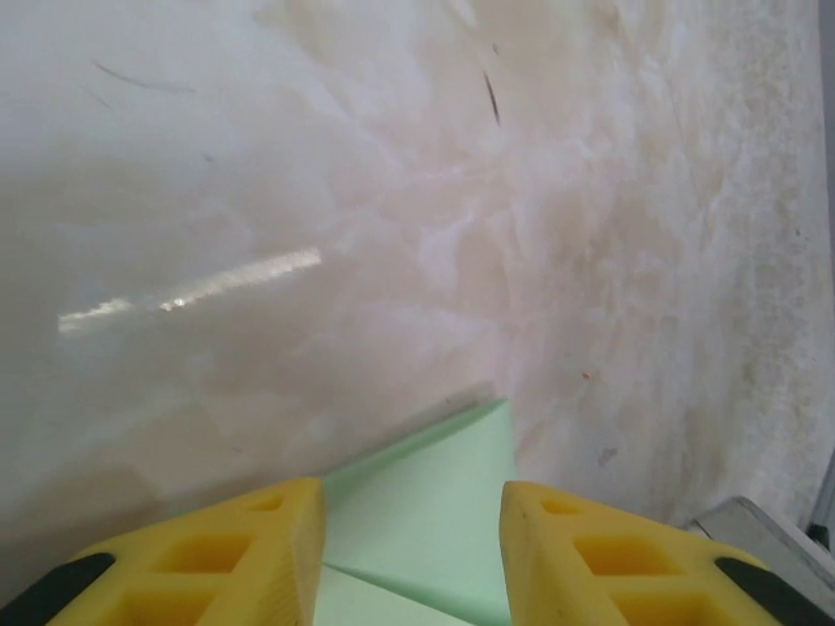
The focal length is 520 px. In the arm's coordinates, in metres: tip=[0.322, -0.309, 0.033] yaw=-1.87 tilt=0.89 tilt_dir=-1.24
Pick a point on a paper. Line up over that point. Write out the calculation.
Paper: pixel (437, 483)
Going straight down, the gripper lands at: (356, 484)
Offset right in the picture ≈ 0.024 m
Offset up in the picture ≈ -0.003 m
Picture right, in the arm's axes = (cos(yaw), sin(yaw)) = (cos(-1.87), sin(-1.87)) = (-0.295, -0.956)
Picture up, in the arm's axes = (-sin(yaw), cos(yaw)) = (0.956, -0.295)
Move = offset right × picture right + offset up × picture up = 0.024 × (-0.295, -0.956) + (-0.003) × (0.956, -0.295) = (-0.010, -0.022) m
New position = tip + move = (0.322, -0.309) + (-0.010, -0.022) = (0.312, -0.331) m
Length of the move = √((-0.010)² + (-0.022)²) = 0.024 m
Lined up to begin with (within 0.02 m)? 0.024 ≥ 0.02, so no
